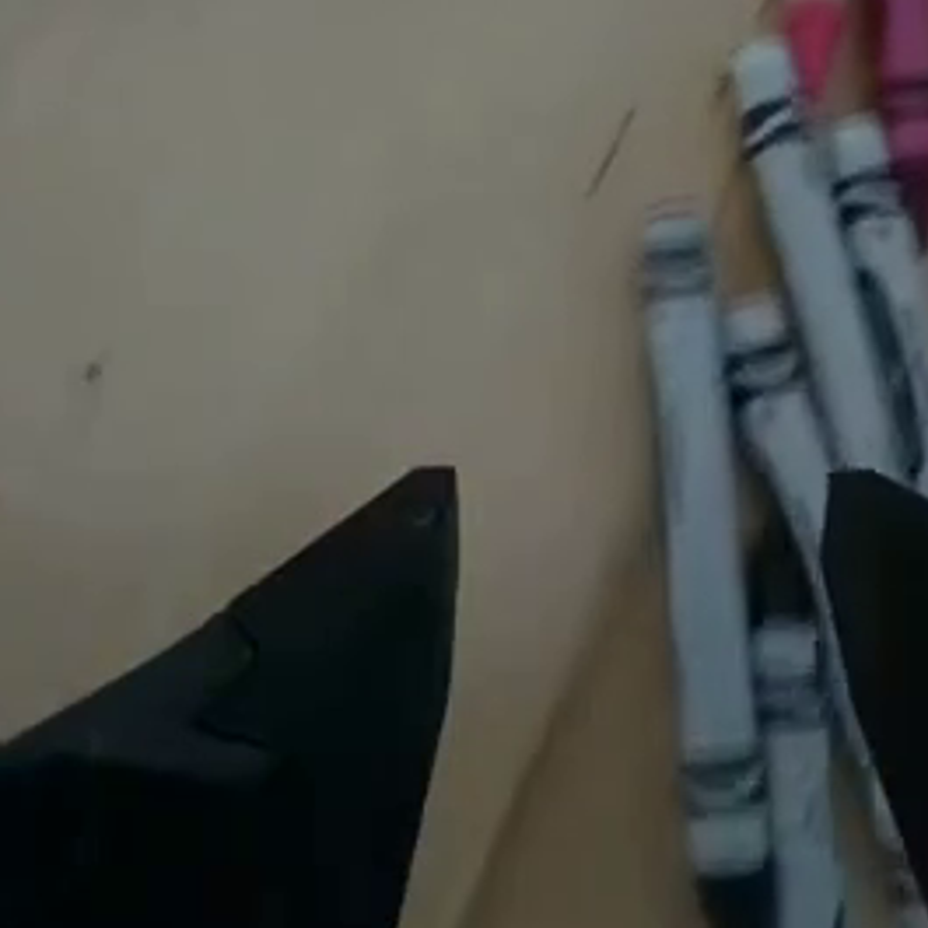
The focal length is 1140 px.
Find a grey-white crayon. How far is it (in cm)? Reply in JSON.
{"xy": [723, 758], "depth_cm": 13.0}
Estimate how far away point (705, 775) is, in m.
0.130
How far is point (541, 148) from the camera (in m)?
0.150
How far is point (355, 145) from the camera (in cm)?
14.5
